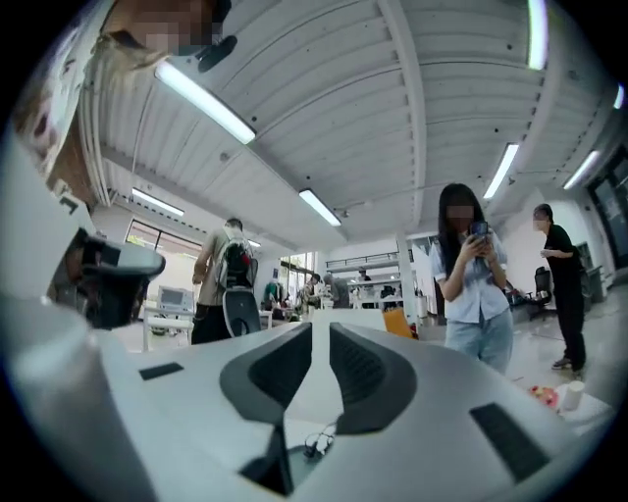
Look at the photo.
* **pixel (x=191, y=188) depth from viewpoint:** 2.30 m.
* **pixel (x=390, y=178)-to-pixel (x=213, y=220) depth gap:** 1.22 m.
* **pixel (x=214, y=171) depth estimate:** 2.00 m.
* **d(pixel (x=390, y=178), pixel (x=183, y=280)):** 5.97 m.
